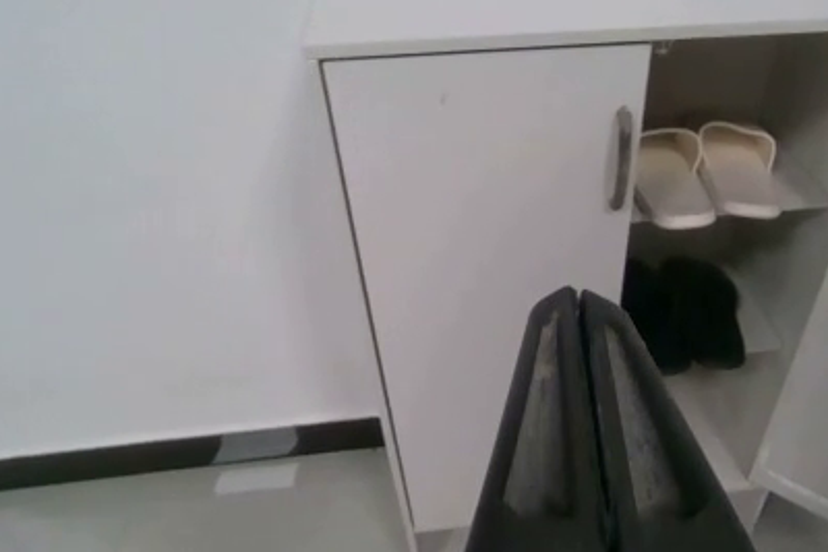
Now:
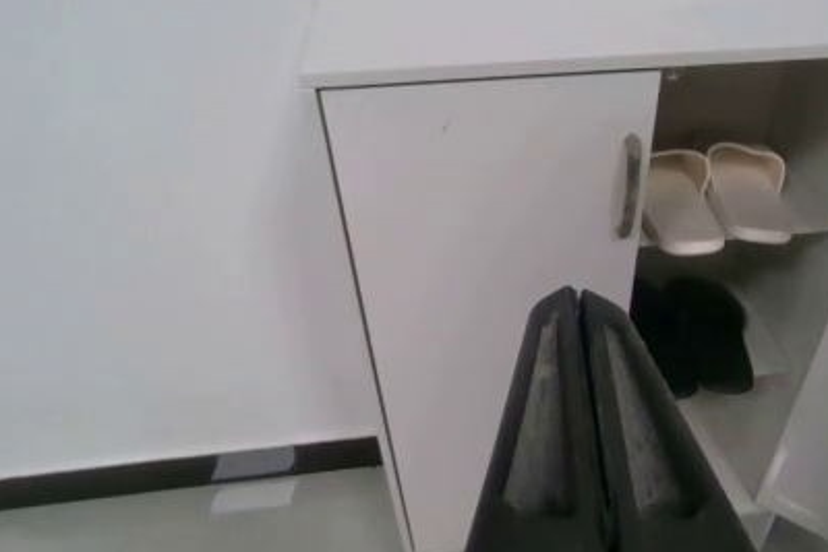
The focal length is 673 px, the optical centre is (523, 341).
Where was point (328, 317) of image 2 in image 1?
[329, 298]
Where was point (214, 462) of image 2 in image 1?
[217, 442]
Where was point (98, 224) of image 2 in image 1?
[104, 204]
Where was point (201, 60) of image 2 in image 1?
[206, 41]
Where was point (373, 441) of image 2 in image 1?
[375, 422]
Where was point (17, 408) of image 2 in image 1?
[24, 389]
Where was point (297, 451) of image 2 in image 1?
[299, 432]
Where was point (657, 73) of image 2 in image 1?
[647, 46]
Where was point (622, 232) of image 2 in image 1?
[614, 204]
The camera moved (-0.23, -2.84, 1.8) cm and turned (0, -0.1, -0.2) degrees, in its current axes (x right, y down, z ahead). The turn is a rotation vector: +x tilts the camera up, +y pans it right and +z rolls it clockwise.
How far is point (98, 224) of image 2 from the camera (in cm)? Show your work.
Same point in image 1: (104, 204)
Lens distortion: small
Without the rotation = (104, 204) rotated by (0, 0.1, 0.2) degrees = (106, 203)
Parallax in y = 203 - 224 = -21 px
Pixels from centre = 203 - 341 = -138 px
Depth = (focal length * move down - pixels from centre * move ahead) / parallax = (673 * (-2.84) - (-138) * 1.8) / (-21) = (-1911.32 - (-248.4)) / (-21) = -1662.92 / (-21) = 79.2 cm
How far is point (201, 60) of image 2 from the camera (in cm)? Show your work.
Same point in image 1: (206, 41)
Lens distortion: small
Without the rotation = (206, 41) rotated by (0, 0.1, 0.2) degrees = (208, 40)
Parallax in y = 40 - 60 = -20 px
Pixels from centre = 40 - 341 = -301 px
Depth = (focal length * move down - pixels from centre * move ahead) / parallax = (673 * (-2.84) - (-301) * 1.8) / (-20) = (-1911.32 - (-541.8)) / (-20) = -1369.52 / (-20) = 68.5 cm
